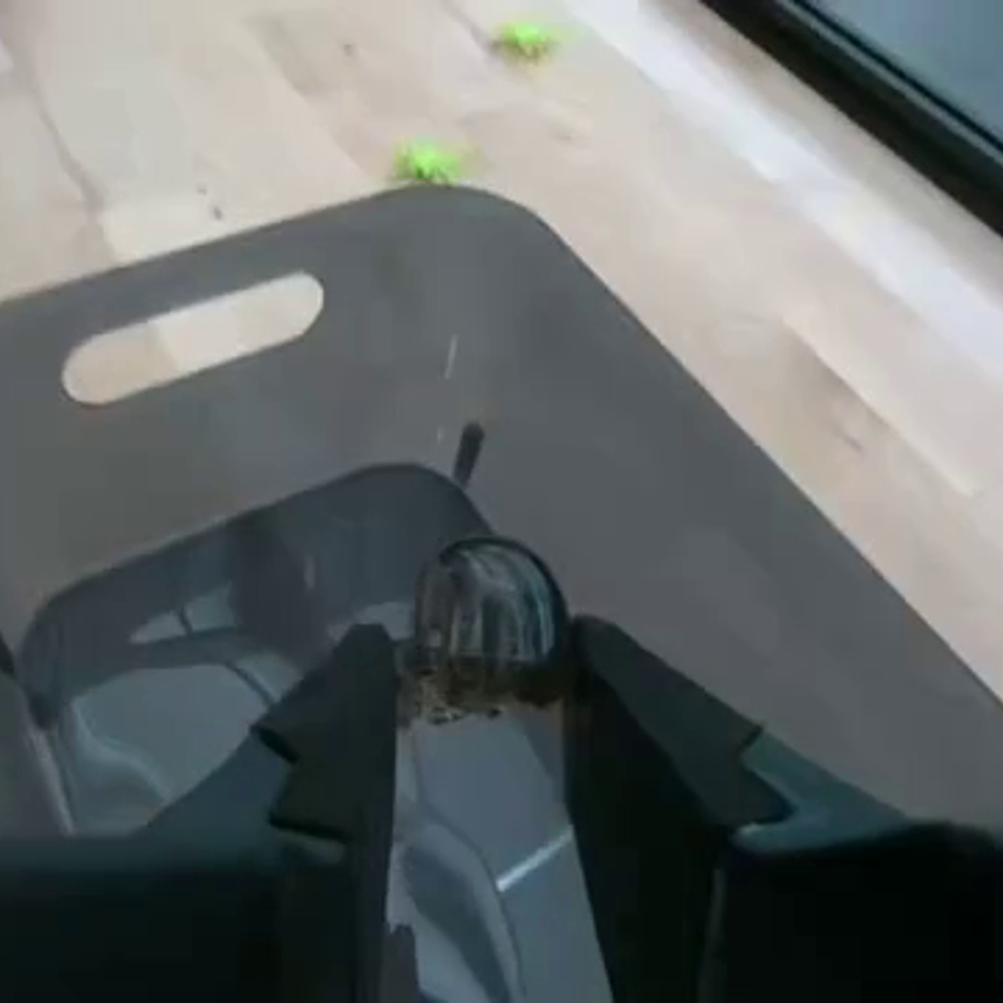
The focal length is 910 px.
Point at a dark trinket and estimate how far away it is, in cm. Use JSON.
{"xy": [486, 619], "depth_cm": 10.0}
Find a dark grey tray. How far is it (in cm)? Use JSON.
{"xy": [703, 558], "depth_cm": 17.2}
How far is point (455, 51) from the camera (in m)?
0.377
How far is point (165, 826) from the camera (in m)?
0.061
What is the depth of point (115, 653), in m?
0.211
